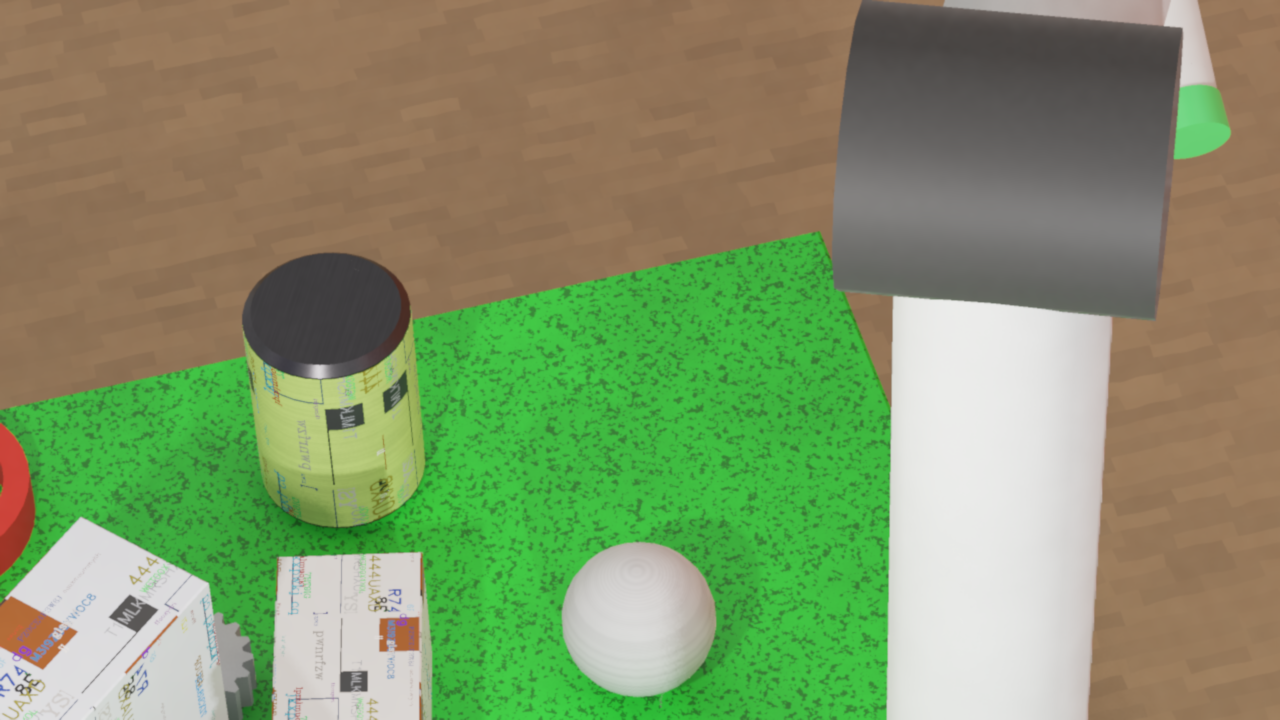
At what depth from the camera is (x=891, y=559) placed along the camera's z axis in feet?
5.62

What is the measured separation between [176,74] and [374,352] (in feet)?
3.94

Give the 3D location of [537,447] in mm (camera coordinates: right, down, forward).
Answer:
(-47, 40, 2323)

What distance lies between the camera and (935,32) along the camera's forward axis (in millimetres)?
1550

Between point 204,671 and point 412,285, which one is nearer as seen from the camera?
point 204,671

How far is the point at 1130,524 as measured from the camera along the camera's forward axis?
10.209 ft

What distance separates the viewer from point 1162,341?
320.9 centimetres

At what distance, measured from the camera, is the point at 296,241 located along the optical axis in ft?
10.78

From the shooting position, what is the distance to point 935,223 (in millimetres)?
1540

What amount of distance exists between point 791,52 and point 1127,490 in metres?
0.43

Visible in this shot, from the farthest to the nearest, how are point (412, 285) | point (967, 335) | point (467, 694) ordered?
point (412, 285) > point (467, 694) > point (967, 335)

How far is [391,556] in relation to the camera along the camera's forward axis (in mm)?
2191

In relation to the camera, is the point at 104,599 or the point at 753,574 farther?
the point at 753,574

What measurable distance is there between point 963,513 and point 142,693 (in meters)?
0.50

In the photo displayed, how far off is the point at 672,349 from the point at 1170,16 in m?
0.41

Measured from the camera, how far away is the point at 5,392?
320.8 centimetres

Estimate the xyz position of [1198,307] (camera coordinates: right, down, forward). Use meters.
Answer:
(0.352, -0.033, 3.227)
